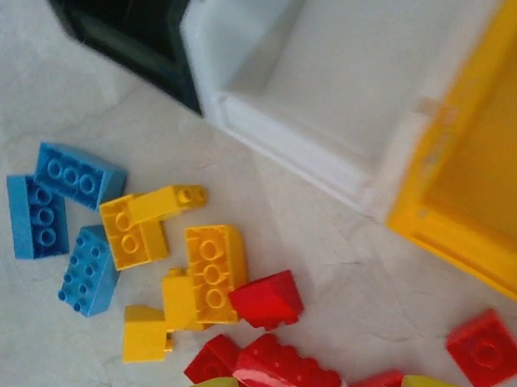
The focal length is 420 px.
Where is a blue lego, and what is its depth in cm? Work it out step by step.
Position in the image: (37, 209)
Opposite edges: (34, 181), (43, 256)
Apparent span = √((43 − 34)² + (256 − 181)²) = 76 px
Physical span ≈ 5.8 cm
Distance from the camera = focal length × physical span / apparent span = 420 × 5.8 / 76 = 32.1 cm
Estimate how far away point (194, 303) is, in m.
0.281
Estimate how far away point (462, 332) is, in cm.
22.4
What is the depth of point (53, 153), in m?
0.303
